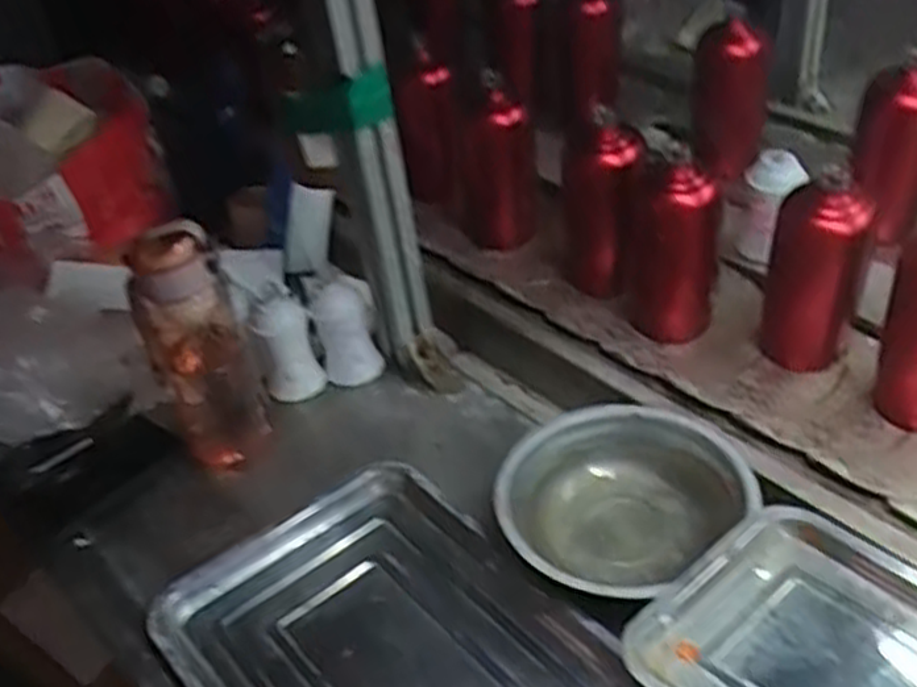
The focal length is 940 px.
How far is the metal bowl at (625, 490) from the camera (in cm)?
76.4
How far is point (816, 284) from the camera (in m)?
0.794
